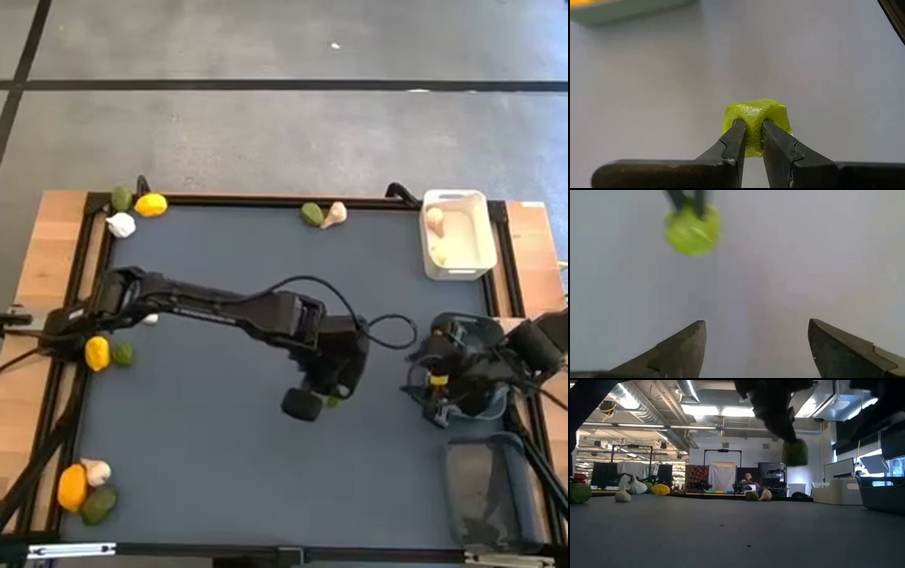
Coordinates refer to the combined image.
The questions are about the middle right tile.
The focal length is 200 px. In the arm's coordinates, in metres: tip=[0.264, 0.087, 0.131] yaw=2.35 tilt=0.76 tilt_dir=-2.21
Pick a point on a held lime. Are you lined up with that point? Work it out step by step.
Held lime: at (693, 228)
Spot straight below the gripper: (763, 356)
Error right in the picture ≈ -0.051 m
Error up in the picture ≈ 0.092 m
Picture right, in the arm's axes = (cos(yaw), sin(yaw)) = (cos(2.35), sin(2.35)) = (-0.703, 0.711)
Picture up, in the arm's axes = (-sin(yaw), cos(yaw)) = (-0.711, -0.703)
Move = error right × picture right + error up × picture up = -0.051 × (-0.703, 0.711) + 0.092 × (-0.711, -0.703) = (-0.030, -0.101) m
Target = tip + move = (0.264, 0.087) + (-0.030, -0.101) = (0.234, -0.014) m
Distance to move = √((-0.030)² + (-0.101)²) = 0.105 m
Lined up (within 0.02 m)? 0.105 ≥ 0.02, so no
